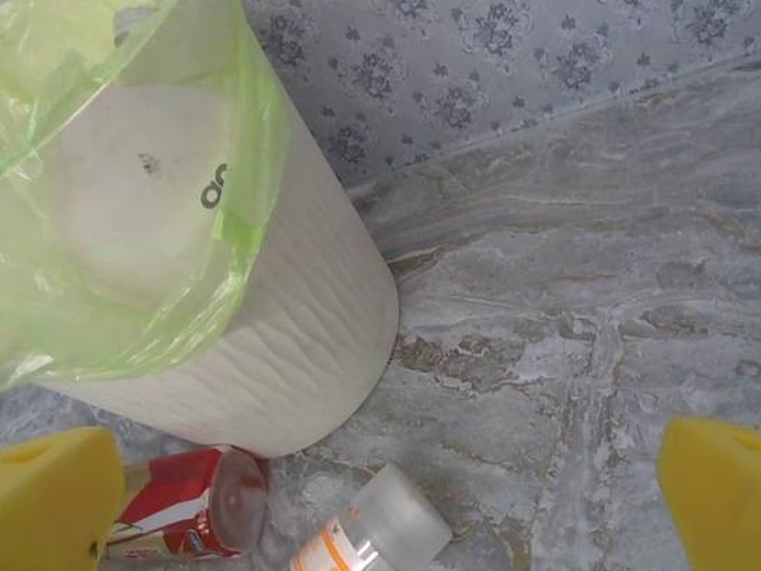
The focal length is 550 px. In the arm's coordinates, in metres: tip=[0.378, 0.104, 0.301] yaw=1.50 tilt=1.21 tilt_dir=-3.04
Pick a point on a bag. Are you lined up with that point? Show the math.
Bag: at (111, 111)
Going straight down, the gripper lands: below the picture
Error right in the picture: about -0.105 m
Error up in the picture: about 0.140 m
Picture right, in the arm's axes = (cos(yaw), sin(yaw)) = (cos(1.50), sin(1.50)) = (0.071, 0.997)
Picture up, in the arm's axes = (-sin(yaw), cos(yaw)) = (-0.997, 0.071)
Move = error right * picture right + error up * picture up = -0.105 * (0.071, 0.997) + 0.140 * (-0.997, 0.071) = (-0.147, -0.095) m
New position = tip + move = (0.378, 0.104) + (-0.147, -0.095) = (0.231, 0.009) m
Distance to move = sqrt((-0.147)^2 + (-0.095)^2) = 0.175 m
Lined up (within 0.02 m)? 0.175 >= 0.02, so no
